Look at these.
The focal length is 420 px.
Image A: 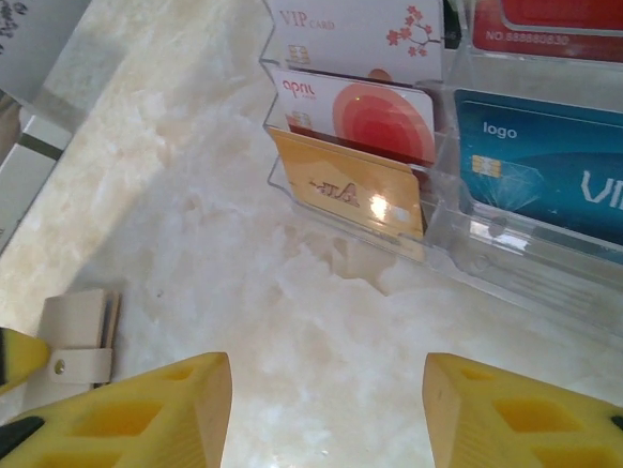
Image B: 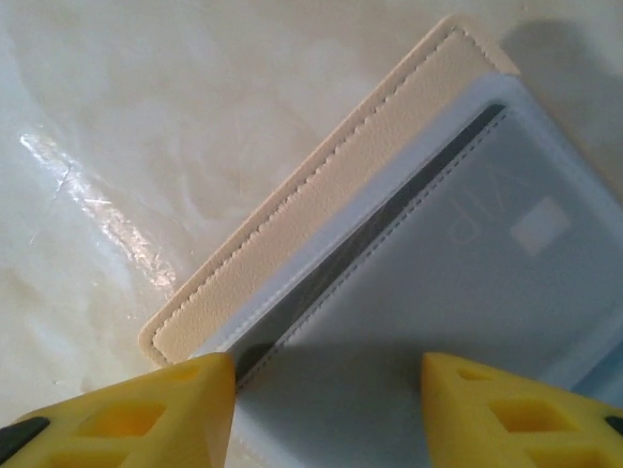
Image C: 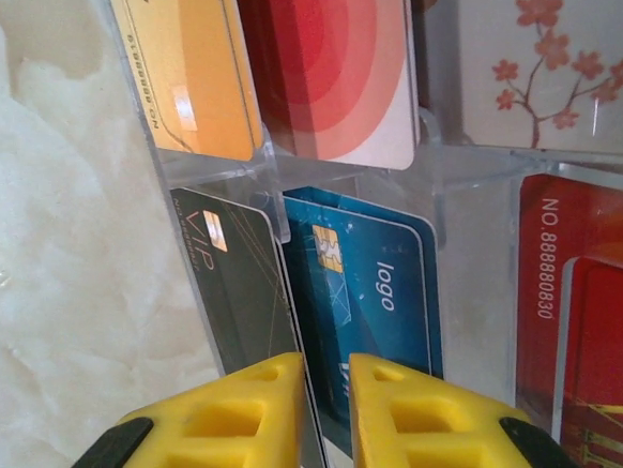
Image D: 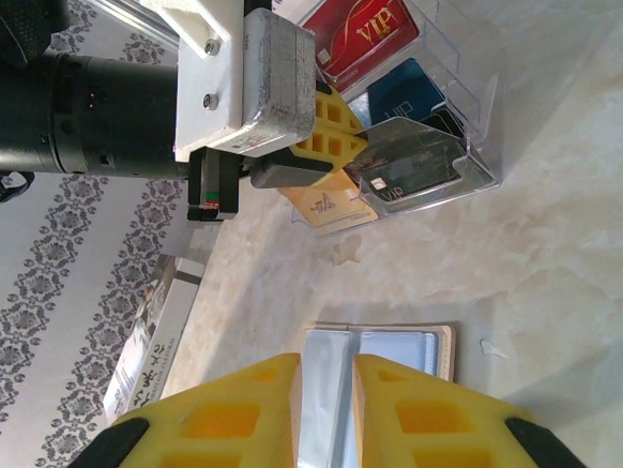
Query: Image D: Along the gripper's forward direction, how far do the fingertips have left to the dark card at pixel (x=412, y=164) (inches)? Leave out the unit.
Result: 7.5
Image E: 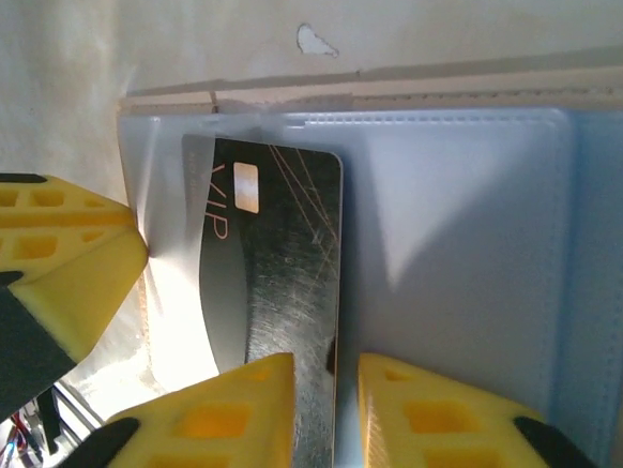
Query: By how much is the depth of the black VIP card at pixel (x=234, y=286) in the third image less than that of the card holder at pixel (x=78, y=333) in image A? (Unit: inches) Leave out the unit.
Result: 7.4
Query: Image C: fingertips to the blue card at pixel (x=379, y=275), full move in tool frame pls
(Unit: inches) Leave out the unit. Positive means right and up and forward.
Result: [+0.4, +0.9, +0.2]
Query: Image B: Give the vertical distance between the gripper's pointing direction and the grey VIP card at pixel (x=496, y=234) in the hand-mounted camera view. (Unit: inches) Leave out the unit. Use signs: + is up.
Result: +1.2
